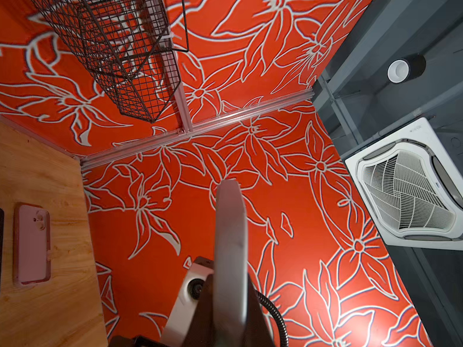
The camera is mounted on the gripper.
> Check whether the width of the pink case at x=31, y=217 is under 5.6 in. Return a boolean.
True
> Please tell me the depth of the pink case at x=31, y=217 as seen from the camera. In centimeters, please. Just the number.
42.6
